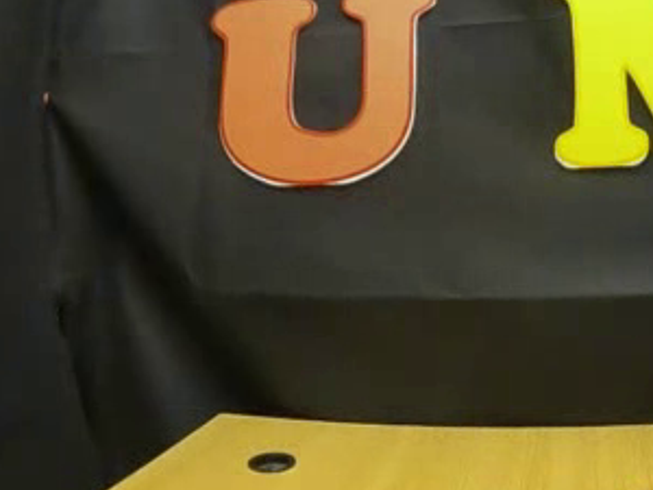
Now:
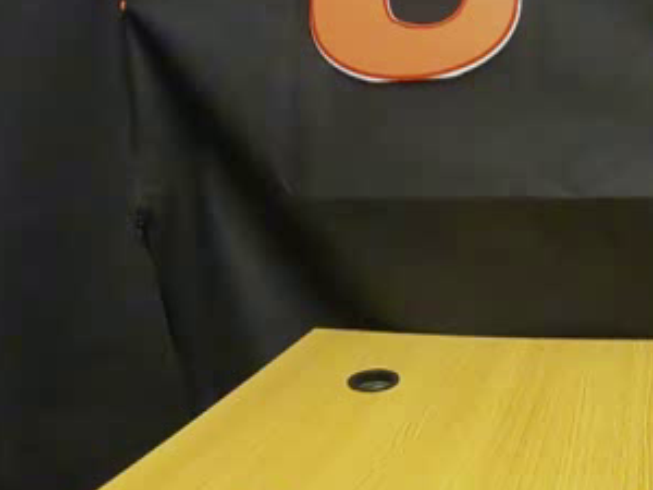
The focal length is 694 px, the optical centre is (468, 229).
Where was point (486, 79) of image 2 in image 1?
[380, 185]
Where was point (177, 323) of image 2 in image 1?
[90, 402]
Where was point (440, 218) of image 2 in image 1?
[332, 313]
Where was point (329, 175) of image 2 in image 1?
[232, 269]
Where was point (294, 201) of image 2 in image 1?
[199, 292]
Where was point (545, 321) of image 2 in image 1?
[430, 409]
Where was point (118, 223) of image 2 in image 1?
[35, 306]
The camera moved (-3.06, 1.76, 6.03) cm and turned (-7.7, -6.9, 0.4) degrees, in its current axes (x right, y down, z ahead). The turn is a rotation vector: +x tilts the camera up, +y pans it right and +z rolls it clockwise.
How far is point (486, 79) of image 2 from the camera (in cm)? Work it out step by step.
Match in image 1: (380, 185)
Lens distortion: too large to triangulate
Depth by eye: about 80.9 cm
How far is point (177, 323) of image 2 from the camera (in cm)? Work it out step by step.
Match in image 1: (90, 402)
Lens distortion: too large to triangulate
Depth by eye: about 89.1 cm
